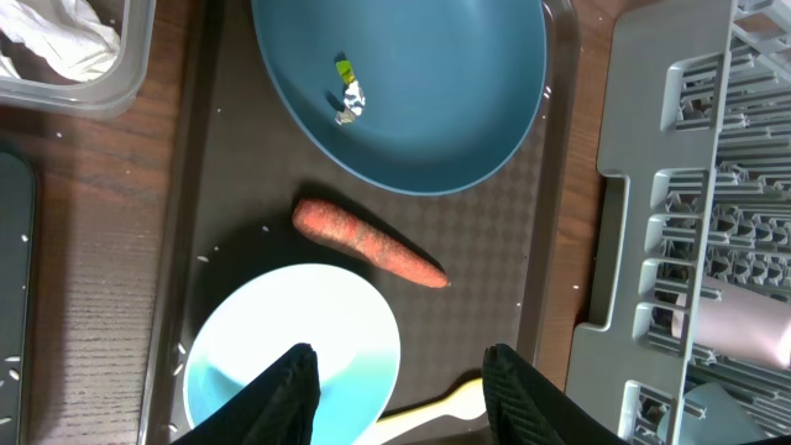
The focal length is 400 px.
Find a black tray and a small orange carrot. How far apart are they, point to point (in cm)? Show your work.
Black tray: at (251, 165), depth ≈ 24.4 cm
Small orange carrot: at (325, 223), depth ≈ 24.4 cm
Gap in the image plane ≈ 5.8 cm
Depth gap = 24.4 - 24.4 = 0.0 cm
Distance = √(gap in the image plane² + depth gap²) = √(5.8² + 0.0²) = 5.8 cm
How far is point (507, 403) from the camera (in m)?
0.071
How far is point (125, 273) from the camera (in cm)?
21.9
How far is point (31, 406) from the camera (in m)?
0.204
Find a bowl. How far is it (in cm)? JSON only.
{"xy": [309, 303], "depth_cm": 25.6}
